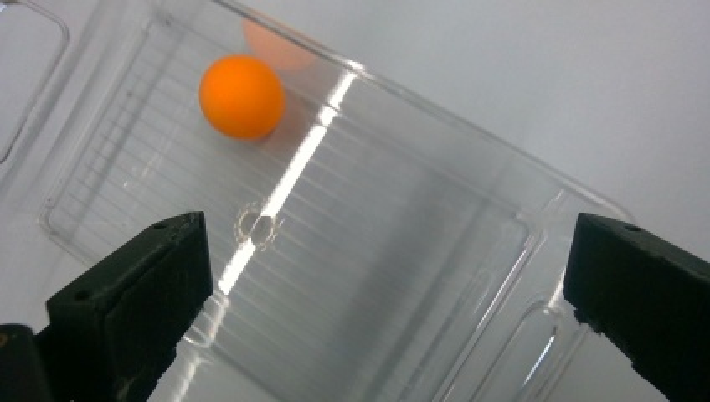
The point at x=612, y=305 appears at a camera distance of 3.0 inches.
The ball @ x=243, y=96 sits 6.5 inches from the camera.
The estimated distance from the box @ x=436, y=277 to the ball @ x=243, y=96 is 5.1 inches.
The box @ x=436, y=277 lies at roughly 7.4 inches from the camera.
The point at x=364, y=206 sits 7.7 inches from the camera.
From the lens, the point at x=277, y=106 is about 6.9 inches away.
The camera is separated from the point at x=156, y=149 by 8.6 inches.
